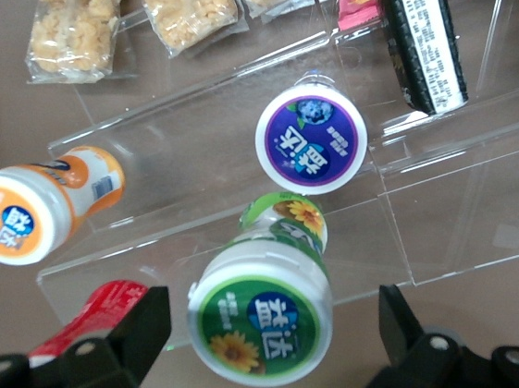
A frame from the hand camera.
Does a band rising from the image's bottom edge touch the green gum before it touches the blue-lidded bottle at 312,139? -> yes
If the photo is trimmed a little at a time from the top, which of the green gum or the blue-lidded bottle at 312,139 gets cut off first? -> the blue-lidded bottle
